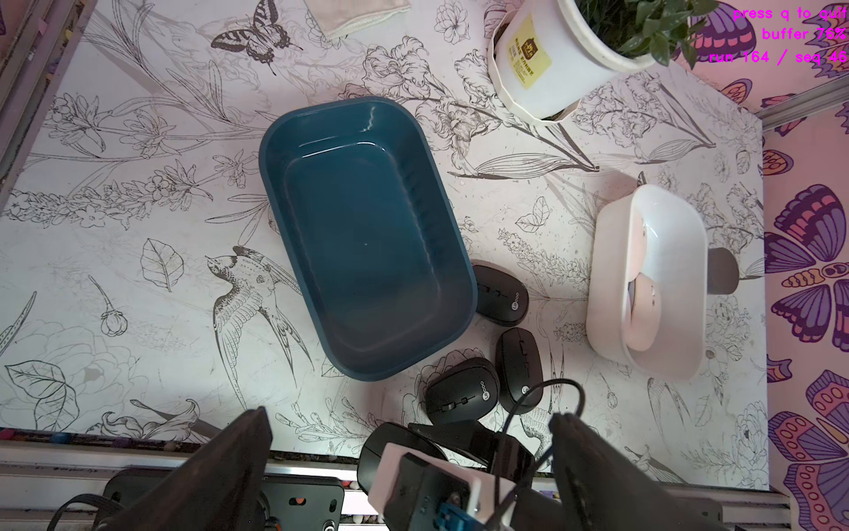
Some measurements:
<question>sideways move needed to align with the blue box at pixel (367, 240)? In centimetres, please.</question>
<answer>5.0 centimetres to the left.</answer>
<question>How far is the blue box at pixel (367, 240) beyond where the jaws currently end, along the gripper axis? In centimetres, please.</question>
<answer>25.5 centimetres.</answer>
